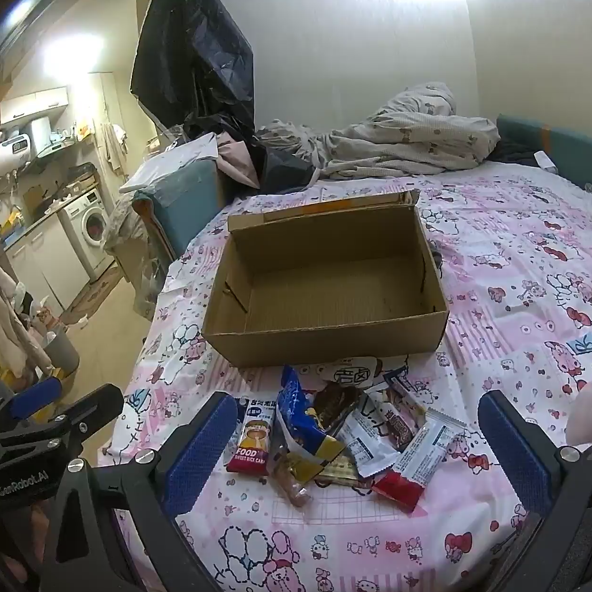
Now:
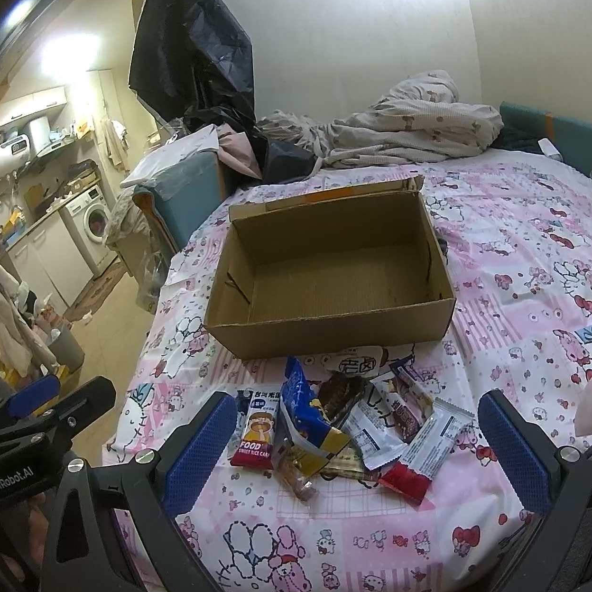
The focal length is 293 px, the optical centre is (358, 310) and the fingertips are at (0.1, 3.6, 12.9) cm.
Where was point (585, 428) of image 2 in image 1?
[576, 437]
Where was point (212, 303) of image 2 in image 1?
[209, 312]
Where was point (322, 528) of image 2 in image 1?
[317, 533]
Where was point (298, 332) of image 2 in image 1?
[294, 342]
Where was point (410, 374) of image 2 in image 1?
[403, 385]
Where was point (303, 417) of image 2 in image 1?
[299, 425]
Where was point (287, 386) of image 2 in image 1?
[283, 394]
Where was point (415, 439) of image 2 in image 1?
[408, 448]
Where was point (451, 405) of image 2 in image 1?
[443, 415]
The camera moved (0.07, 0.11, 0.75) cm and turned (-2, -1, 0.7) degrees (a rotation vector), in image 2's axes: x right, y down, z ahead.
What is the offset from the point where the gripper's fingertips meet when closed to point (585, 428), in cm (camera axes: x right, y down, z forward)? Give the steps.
Match in image 1: (576, 437)
Lens distortion: too large to triangulate
Estimated depth ≈ 16.8 cm
Right of the camera ≈ 18.3 cm
Down from the camera ≈ 9.5 cm
Offset = (right, down, depth) - fingertips = (18.3, 9.5, 16.8) - (0.1, 3.6, 12.9) = (18.2, 5.9, 3.9) cm
Would the fingertips close on that exact spot? no
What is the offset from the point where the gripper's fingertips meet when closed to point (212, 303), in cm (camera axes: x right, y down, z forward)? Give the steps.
Match in image 1: (209, 312)
Lens distortion: too large to triangulate
Estimated depth ≈ 32.5 cm
Right of the camera ≈ -17.7 cm
Down from the camera ≈ -0.8 cm
Offset = (right, down, depth) - fingertips = (-17.7, -0.8, 32.5) - (0.1, 3.6, 12.9) = (-17.8, -4.4, 19.6) cm
Would the fingertips close on that exact spot? no
